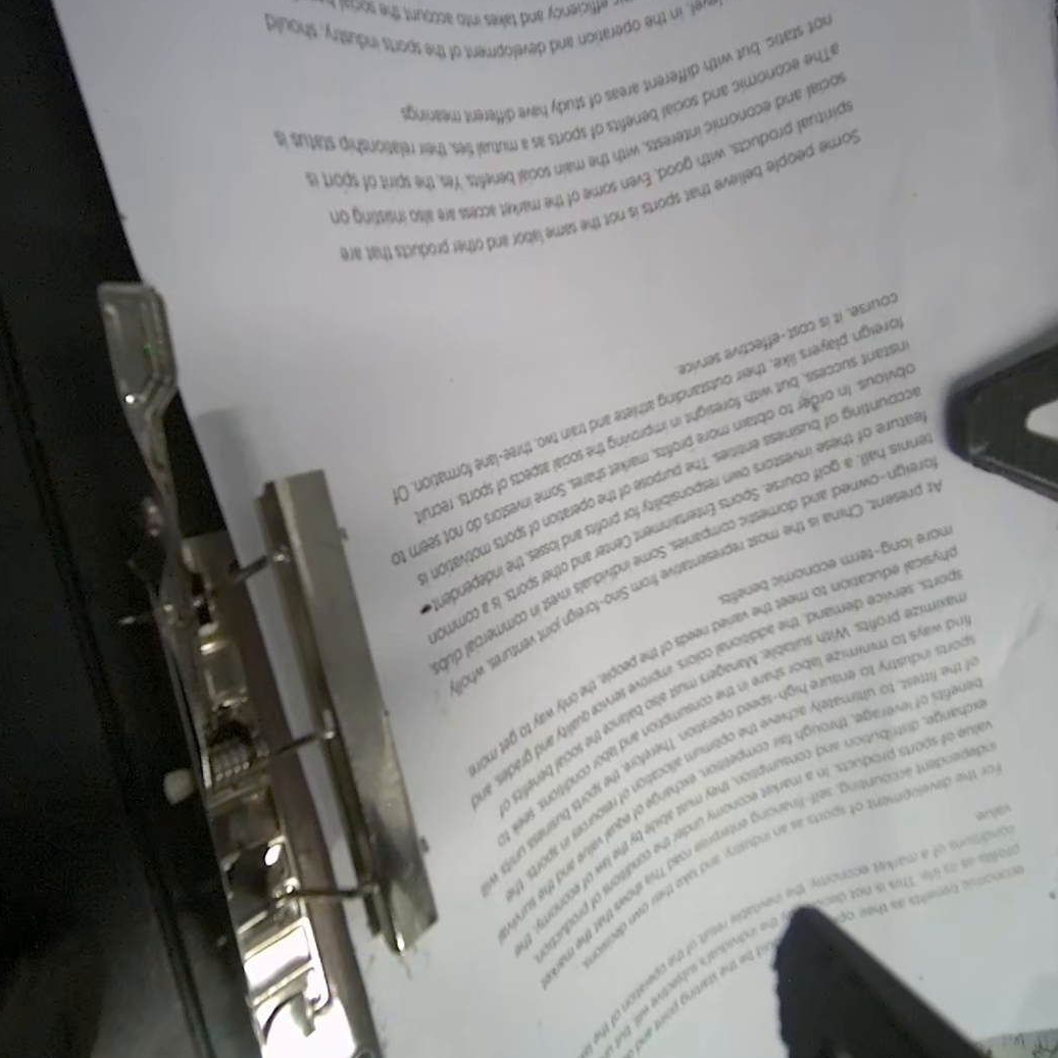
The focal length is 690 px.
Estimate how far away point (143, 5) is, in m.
0.11
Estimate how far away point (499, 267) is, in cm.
15.3
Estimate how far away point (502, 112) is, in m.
0.15
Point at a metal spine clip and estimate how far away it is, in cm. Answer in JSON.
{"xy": [270, 844], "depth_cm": 11.7}
